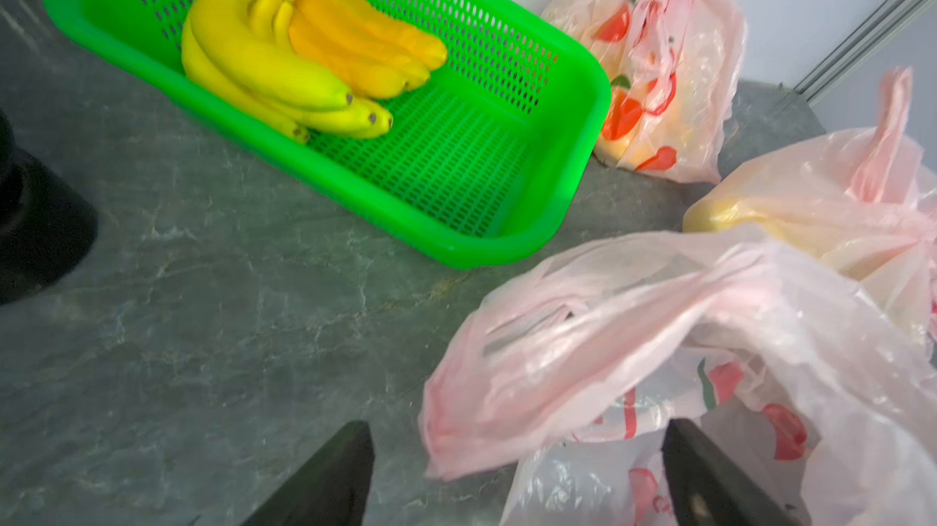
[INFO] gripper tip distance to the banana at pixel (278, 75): 26.6 centimeters
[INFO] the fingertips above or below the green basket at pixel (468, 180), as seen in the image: below
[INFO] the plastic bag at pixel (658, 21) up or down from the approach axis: up
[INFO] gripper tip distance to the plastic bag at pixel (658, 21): 38.7 centimeters
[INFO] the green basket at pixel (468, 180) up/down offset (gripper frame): 2.9 centimeters down
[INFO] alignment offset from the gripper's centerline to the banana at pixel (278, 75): 15.7 centimeters left / 6.9 centimeters up
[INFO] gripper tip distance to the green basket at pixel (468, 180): 29.2 centimeters
